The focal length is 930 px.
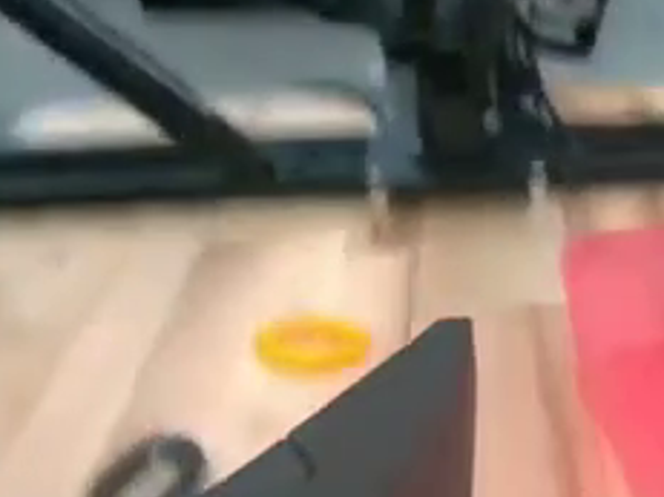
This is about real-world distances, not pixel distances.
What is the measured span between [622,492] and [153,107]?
1.317 feet

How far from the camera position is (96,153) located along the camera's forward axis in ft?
2.318

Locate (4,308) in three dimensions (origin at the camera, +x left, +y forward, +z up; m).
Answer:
(0.181, 0.587, -0.033)

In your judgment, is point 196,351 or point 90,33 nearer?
point 196,351

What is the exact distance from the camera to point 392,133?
0.657m

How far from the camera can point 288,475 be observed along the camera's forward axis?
0.071 m

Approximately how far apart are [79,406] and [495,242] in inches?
9.75

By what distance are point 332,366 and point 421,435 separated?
42.4cm

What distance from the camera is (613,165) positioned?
2.010 ft

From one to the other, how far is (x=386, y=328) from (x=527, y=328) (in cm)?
7.7

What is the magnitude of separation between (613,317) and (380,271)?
0.510ft

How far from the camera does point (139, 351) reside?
532 millimetres

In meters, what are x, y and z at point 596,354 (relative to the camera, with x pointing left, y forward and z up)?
(-0.134, 0.460, -0.055)

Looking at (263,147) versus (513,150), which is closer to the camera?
(513,150)

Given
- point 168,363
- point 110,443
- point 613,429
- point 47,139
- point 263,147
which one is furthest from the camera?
point 47,139

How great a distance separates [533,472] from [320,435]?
35.8 cm

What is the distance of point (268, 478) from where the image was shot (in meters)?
0.071

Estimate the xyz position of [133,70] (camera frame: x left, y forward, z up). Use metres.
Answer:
(0.123, 0.638, 0.116)

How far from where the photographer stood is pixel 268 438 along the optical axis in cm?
45.9

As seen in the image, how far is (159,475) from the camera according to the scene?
1.463 feet

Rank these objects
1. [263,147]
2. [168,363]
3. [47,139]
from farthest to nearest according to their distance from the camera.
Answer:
[47,139]
[263,147]
[168,363]

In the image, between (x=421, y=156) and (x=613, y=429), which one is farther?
(x=421, y=156)

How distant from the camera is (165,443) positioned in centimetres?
45.9
